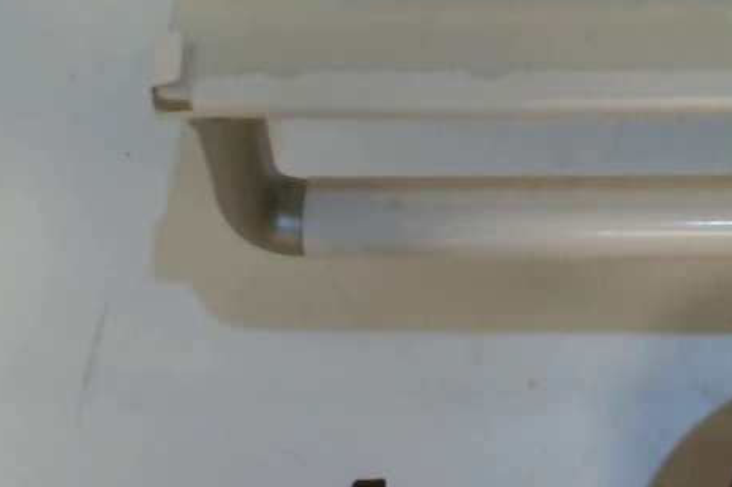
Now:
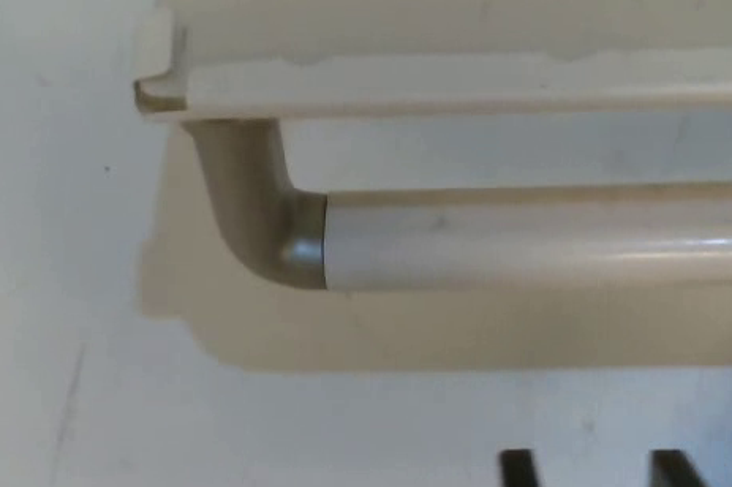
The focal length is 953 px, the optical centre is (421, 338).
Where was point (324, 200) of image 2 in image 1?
[304, 183]
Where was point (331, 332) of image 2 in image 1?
[315, 298]
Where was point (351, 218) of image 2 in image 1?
[325, 199]
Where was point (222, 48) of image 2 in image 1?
[221, 62]
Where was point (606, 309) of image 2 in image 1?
[549, 283]
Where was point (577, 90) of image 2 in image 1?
[492, 102]
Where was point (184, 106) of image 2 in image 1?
[190, 107]
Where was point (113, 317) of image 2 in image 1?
[130, 280]
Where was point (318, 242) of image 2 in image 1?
[297, 218]
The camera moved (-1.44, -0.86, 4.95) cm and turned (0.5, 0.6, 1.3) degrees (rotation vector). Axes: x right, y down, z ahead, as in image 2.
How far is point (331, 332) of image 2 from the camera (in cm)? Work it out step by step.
Same point in image 1: (315, 298)
Lens distortion: small
With the camera's turn undone = (315, 298) rotated by (-0.5, -0.6, -1.3) degrees = (304, 309)
Disparity in x = 304 - 331 = -27 px
Pixels from centre = 304 - 421 = -117 px
Depth = (focal length * move right - pixels from centre * move ahead) / disparity = (953 * (-1.44) - (-117) * 4.95) / (-27) = (-1372.32 - (-579.15)) / (-27) = -793.17 / (-27) = 29.4 cm
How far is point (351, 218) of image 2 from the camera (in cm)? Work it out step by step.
Same point in image 1: (325, 199)
Lens distortion: small
With the camera's turn undone = (325, 199) rotated by (-0.5, -0.6, -1.3) degrees = (312, 210)
Disparity in x = 312 - 351 = -39 px
Pixels from centre = 312 - 421 = -109 px
Depth = (focal length * move right - pixels from centre * move ahead) / disparity = (953 * (-1.44) - (-109) * 4.95) / (-39) = (-1372.32 - (-539.55)) / (-39) = -832.77 / (-39) = 21.4 cm
